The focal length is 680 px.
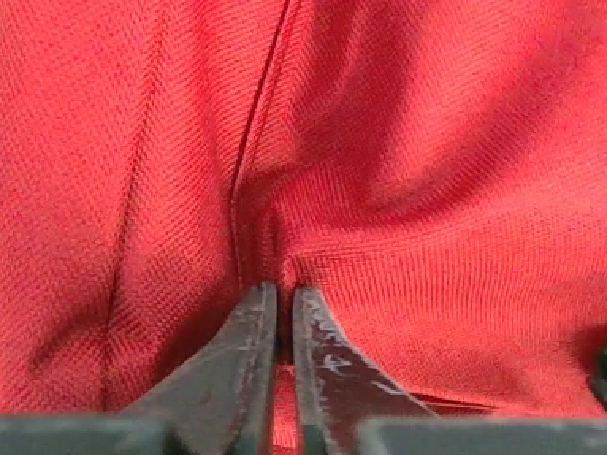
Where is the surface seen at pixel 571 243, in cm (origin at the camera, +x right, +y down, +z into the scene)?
(6.2, 0.4, 15.9)

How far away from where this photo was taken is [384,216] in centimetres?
14.7

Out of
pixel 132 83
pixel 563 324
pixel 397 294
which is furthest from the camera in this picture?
pixel 563 324

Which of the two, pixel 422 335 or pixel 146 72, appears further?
pixel 422 335

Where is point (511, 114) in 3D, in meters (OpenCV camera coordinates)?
(0.047, -0.026, 0.154)

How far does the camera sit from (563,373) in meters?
0.188

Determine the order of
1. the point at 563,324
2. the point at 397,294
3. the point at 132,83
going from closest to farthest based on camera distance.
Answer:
the point at 132,83
the point at 397,294
the point at 563,324

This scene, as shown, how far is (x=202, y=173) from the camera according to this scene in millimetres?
134

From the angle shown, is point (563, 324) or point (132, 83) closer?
point (132, 83)

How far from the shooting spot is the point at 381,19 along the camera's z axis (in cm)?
15.3

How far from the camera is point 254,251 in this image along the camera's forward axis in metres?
0.146

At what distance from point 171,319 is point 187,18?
2.31 inches

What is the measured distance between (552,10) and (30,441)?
15.5 centimetres

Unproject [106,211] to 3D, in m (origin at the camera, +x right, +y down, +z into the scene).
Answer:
(-0.035, -0.003, 0.122)

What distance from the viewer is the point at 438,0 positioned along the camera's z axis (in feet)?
0.494

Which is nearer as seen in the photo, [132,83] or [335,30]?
[132,83]

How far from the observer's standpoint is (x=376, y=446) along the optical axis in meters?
0.034

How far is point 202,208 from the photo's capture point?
0.134m

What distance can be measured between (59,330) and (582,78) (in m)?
0.126

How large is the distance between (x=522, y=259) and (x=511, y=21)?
5.4 centimetres

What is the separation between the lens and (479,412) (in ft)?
0.608

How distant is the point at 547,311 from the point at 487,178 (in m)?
0.043

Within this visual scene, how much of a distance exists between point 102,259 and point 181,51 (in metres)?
0.042
